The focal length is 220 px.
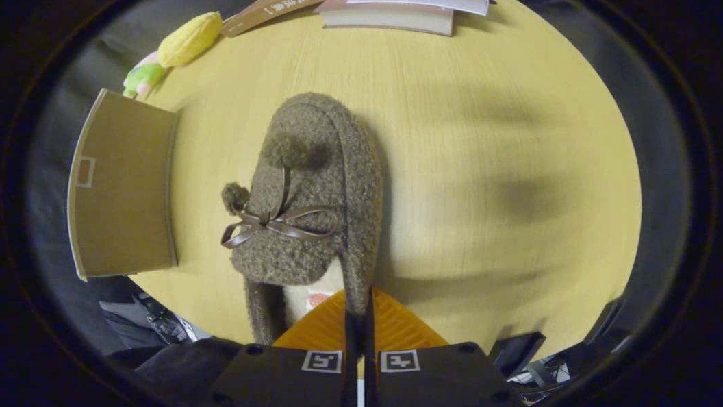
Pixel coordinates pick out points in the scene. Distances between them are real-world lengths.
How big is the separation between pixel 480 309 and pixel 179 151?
419mm

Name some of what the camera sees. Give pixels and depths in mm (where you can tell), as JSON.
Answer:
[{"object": "brown cardboard storage box", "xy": [122, 190]}, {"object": "brown fuzzy shoe", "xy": [315, 196], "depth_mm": 118}, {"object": "yellow plush toy", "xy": [187, 39]}, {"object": "wooden table", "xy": [468, 155], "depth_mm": 160}, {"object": "brown booklet", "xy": [290, 1]}]

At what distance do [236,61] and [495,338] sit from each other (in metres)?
0.508

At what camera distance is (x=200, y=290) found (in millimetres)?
218

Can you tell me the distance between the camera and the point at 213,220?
21.2cm

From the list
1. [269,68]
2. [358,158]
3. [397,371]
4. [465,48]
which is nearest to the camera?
[397,371]

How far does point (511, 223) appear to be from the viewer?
0.147 meters

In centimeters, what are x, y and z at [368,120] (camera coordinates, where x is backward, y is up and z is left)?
(-17.8, 8.0, -0.5)

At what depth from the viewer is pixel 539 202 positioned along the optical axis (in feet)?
0.469

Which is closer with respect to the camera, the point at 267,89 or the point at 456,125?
the point at 456,125

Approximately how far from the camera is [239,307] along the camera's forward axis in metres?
0.201

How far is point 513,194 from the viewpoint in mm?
149

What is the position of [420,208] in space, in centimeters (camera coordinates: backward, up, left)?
(-16.1, -0.4, -4.3)

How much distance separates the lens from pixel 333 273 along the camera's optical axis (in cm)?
16.2

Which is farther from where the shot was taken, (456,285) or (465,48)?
(465,48)

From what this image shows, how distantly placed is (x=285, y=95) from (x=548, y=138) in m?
0.267

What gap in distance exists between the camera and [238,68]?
0.234 meters

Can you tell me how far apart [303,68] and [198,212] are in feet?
0.750
